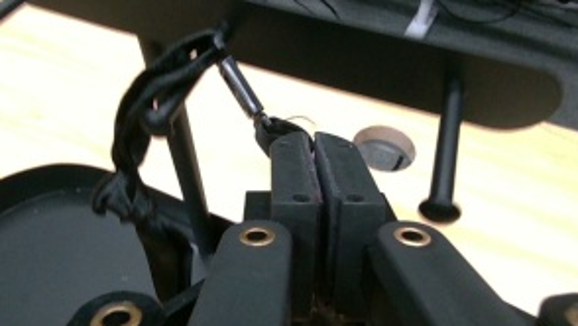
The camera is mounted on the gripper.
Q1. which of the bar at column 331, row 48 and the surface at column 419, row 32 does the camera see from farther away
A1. the surface at column 419, row 32

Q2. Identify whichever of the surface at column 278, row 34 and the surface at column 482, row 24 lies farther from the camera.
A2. the surface at column 482, row 24

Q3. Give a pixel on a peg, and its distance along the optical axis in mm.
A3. column 451, row 144, 101 millimetres

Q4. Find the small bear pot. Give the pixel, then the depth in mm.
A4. No small bear pot in view, so I can't say.

